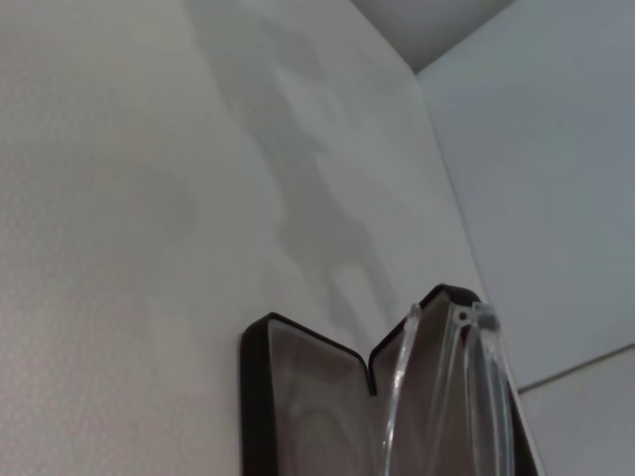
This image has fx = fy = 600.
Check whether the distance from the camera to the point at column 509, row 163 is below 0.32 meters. no
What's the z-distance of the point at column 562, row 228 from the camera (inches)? 18.9 inches
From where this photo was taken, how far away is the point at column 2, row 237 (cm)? 18.0 centimeters
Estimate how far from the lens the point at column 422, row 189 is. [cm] 50.6 centimeters
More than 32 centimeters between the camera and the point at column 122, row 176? no
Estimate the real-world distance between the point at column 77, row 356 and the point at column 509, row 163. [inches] 17.5 inches
